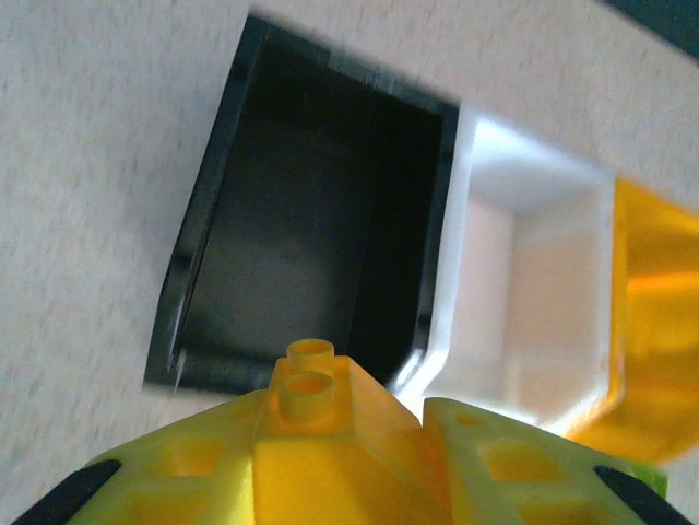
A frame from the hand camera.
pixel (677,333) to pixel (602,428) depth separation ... 4 centimeters
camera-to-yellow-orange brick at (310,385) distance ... 7 centimeters
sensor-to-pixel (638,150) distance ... 42 centimeters
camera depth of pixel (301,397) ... 7 centimeters
